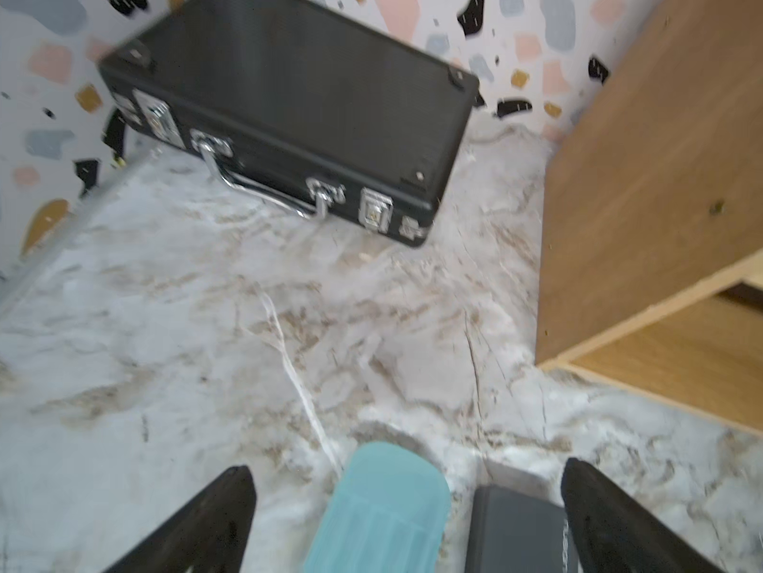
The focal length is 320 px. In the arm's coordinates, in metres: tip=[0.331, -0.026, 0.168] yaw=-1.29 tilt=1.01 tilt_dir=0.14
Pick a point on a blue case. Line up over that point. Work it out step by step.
Blue case: pixel (382, 516)
Going straight down, the gripper lands at: (360, 490)
Error right in the picture ≈ 0.015 m
Error up in the picture ≈ -0.014 m
Picture right, in the arm's axes = (cos(yaw), sin(yaw)) = (cos(-1.29), sin(-1.29)) = (0.277, -0.961)
Picture up, in the arm's axes = (-sin(yaw), cos(yaw)) = (0.961, 0.277)
Move = error right × picture right + error up × picture up = 0.015 × (0.277, -0.961) + (-0.014) × (0.961, 0.277) = (-0.009, -0.018) m
Target = tip + move = (0.331, -0.026) + (-0.009, -0.018) = (0.322, -0.044) m
Length of the move = √((-0.009)² + (-0.018)²) = 0.02012 m
Already lined up (within 0.02 m)? 0.02012 ≥ 0.02, so no
